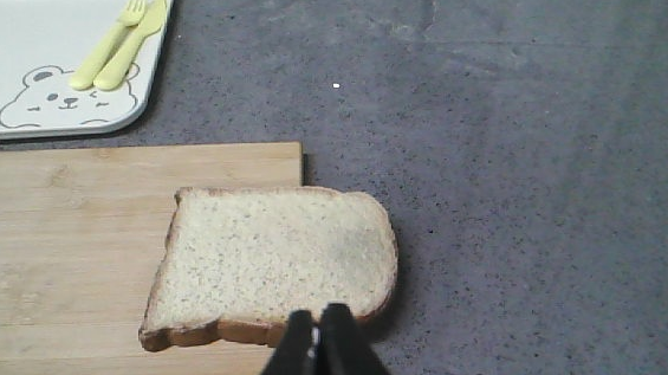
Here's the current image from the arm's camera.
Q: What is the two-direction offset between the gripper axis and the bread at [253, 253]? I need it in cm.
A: 4.0cm to the left, 8.1cm down
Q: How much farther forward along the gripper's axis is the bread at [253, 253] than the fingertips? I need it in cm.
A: 20.6cm
